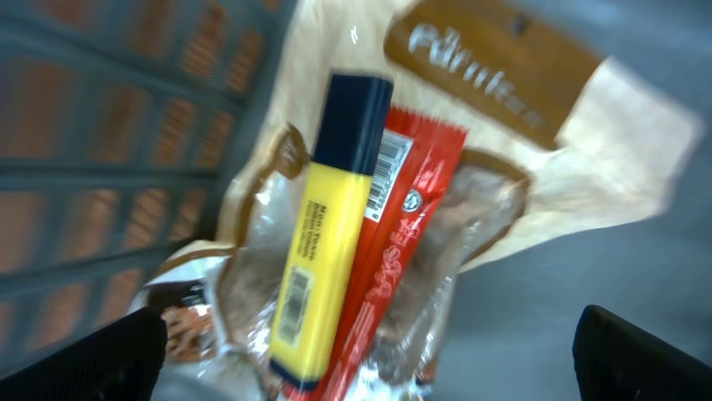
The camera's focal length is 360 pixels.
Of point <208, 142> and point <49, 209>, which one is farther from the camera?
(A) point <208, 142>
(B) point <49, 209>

(A) point <208, 142>

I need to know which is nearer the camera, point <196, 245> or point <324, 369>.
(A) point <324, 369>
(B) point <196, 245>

(A) point <324, 369>

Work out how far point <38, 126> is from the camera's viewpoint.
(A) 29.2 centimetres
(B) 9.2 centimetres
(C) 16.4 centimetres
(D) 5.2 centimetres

(B) 9.2 centimetres

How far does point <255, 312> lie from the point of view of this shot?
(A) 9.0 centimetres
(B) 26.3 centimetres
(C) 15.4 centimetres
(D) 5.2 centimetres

(C) 15.4 centimetres

